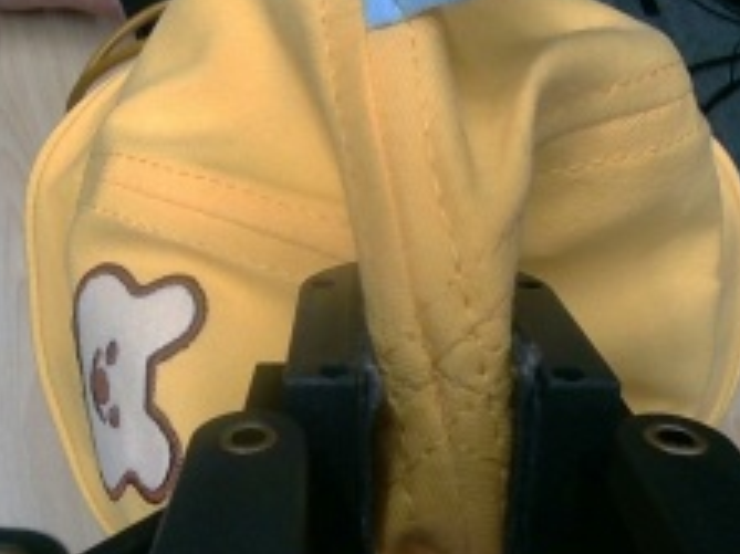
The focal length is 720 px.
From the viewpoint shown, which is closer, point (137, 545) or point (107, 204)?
point (137, 545)

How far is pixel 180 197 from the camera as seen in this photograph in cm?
12.4

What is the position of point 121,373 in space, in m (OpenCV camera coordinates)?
(-0.045, 0.018, 0.129)

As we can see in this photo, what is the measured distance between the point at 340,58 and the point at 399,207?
0.062ft

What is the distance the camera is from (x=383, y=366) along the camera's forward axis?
8.7 cm

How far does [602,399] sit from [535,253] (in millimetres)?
61

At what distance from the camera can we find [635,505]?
6.7 centimetres

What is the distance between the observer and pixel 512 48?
106 mm

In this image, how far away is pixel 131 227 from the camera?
5.01 inches

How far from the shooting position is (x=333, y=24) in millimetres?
85

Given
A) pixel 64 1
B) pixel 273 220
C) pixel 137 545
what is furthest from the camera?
pixel 64 1

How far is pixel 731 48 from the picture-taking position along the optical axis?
5.123 feet

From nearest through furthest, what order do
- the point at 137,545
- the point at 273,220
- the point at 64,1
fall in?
the point at 137,545 < the point at 273,220 < the point at 64,1

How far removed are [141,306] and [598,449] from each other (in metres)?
0.082

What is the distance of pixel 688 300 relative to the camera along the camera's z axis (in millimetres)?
148

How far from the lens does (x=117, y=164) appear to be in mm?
128

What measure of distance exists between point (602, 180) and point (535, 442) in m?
0.064

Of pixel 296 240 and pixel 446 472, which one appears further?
pixel 296 240

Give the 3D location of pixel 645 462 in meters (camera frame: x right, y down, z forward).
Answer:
(0.026, 0.018, 0.070)

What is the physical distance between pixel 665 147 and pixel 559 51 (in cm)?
3.6

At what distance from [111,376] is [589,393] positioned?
0.295ft

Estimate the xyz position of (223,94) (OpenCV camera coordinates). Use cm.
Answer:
(-2.5, -3.1, 12.1)

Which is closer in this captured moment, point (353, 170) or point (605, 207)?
point (353, 170)
